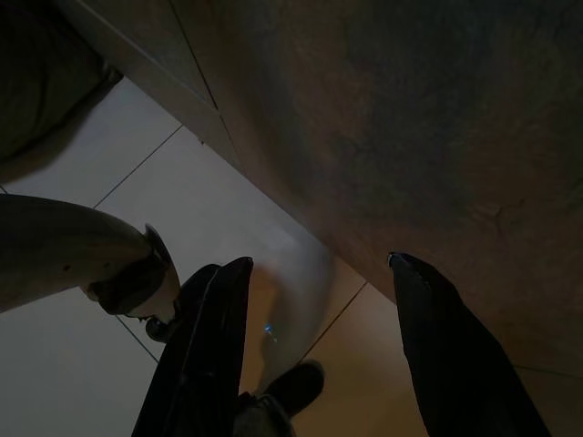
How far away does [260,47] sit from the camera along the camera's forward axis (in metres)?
0.29

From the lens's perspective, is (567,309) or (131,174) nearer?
(567,309)

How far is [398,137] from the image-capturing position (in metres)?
0.25

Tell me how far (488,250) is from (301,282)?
1.565ft

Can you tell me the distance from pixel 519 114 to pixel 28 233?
1.063 ft

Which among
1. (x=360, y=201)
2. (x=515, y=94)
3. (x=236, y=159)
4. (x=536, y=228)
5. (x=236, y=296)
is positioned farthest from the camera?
(x=236, y=159)

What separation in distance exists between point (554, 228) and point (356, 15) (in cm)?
15.7

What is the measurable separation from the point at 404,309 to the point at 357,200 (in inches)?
11.61

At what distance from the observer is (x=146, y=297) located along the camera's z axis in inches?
16.86

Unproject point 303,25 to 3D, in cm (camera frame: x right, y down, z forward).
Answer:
(0.8, -11.1, 22.9)

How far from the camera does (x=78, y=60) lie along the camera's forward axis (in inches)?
33.48

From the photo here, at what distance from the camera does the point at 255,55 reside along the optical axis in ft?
1.00

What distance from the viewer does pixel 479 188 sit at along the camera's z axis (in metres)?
0.22

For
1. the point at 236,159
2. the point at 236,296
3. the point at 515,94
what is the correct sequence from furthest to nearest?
the point at 236,159 → the point at 515,94 → the point at 236,296

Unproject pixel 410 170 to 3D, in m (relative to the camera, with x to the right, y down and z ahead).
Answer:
(0.086, -0.027, 0.267)

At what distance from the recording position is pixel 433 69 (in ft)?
0.58

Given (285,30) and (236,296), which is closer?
(236,296)

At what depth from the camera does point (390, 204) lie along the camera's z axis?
0.34 meters

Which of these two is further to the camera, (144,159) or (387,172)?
(144,159)

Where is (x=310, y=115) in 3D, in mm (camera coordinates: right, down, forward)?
(16, -79, 317)

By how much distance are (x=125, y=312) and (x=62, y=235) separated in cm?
15.1

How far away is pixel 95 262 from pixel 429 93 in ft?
1.05

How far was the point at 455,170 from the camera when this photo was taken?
22.8 cm
